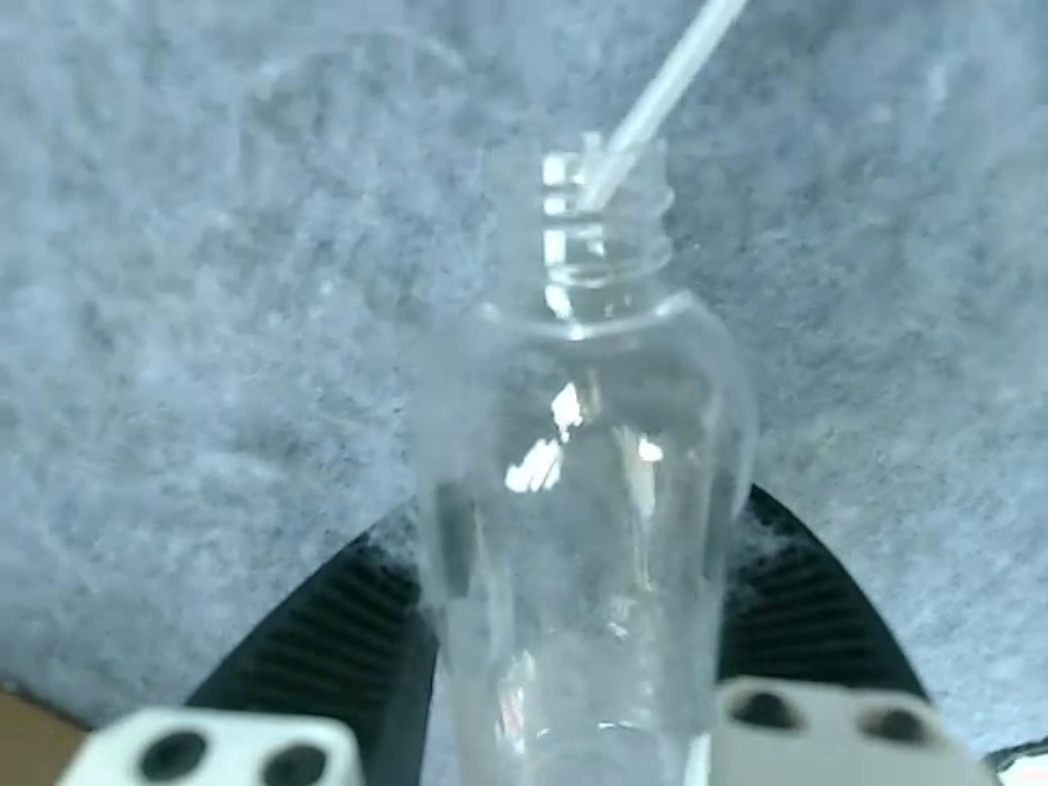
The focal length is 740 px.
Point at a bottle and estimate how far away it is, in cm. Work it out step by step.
Location: (587, 416)
Edge pixels: (418, 460), (752, 460)
Size in the image = 752 - 418 = 334 px
Actual size ≈ 5.6 cm
Depth = focal length × actual size / size in the image = 740 × 5.6 / 334 = 12.4 cm
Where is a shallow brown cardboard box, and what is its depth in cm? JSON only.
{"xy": [38, 740], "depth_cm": 13.6}
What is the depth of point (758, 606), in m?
0.097
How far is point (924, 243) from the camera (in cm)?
11.4
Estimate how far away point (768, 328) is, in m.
0.120
